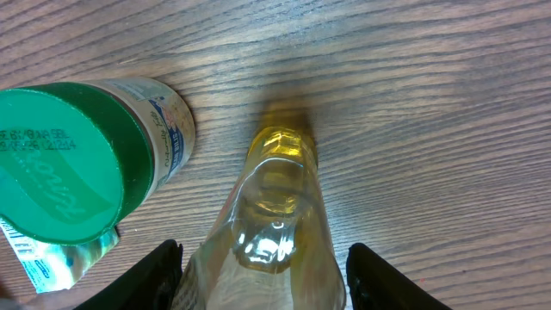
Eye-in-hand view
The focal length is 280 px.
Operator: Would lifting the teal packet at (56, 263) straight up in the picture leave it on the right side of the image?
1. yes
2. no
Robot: 2. no
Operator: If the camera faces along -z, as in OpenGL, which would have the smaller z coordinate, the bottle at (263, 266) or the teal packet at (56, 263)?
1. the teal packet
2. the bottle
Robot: 1. the teal packet
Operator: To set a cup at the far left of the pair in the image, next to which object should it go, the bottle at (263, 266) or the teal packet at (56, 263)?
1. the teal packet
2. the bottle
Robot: 1. the teal packet
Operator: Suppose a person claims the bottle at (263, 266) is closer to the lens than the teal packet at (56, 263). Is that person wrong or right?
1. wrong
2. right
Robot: 2. right
